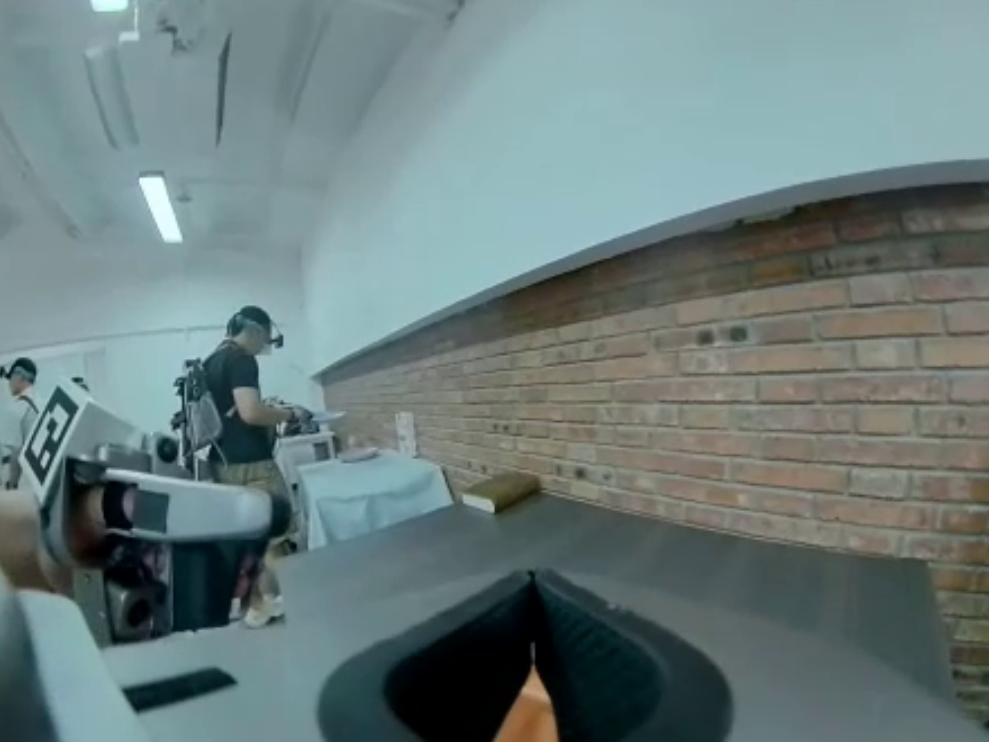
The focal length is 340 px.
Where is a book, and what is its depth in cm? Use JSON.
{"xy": [493, 495], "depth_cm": 99.1}
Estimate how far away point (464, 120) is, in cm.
96.3
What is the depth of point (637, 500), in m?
0.847
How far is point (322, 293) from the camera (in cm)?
266.2
